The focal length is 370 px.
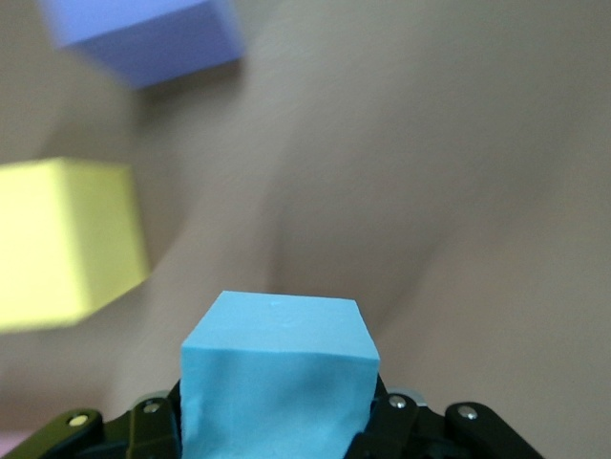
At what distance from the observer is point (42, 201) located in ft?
0.47

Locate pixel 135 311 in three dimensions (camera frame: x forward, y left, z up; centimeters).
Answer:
(20.9, 9.8, -4.5)

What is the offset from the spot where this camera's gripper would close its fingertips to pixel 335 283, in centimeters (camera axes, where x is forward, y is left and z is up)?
(4.4, -2.6, 3.0)

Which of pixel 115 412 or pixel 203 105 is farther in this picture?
pixel 115 412

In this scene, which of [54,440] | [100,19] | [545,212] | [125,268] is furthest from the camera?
[545,212]

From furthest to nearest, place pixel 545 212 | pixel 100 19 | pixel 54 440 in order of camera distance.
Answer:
pixel 545 212 > pixel 100 19 > pixel 54 440

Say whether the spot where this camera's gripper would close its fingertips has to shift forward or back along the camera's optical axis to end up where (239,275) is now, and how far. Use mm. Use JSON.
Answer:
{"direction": "forward", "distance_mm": 43}

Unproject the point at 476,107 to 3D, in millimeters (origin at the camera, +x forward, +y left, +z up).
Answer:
(198, -91, 66)

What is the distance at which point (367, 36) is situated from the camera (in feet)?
0.63

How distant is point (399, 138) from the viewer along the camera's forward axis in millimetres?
199

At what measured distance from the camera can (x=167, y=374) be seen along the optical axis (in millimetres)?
213

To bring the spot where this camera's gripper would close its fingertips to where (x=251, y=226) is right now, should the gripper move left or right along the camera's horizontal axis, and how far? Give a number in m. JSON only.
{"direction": "left", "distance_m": 0.020}

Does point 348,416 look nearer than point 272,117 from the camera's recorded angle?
Yes

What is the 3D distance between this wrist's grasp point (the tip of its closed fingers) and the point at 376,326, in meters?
0.07

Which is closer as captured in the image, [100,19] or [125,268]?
[100,19]

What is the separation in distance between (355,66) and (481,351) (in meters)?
0.17

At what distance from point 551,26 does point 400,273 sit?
153 mm

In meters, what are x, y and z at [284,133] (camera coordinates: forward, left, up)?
(0.198, 0.012, 0.052)

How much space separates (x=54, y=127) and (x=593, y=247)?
0.30m

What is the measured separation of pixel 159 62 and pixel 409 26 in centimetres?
12.7

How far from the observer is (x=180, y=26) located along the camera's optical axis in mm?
143

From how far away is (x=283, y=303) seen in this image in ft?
0.51

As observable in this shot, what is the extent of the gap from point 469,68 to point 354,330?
15.4 cm

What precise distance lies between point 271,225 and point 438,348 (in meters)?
0.12

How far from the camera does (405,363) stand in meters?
0.21

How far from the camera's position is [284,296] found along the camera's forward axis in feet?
0.54

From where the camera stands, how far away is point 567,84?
197 millimetres
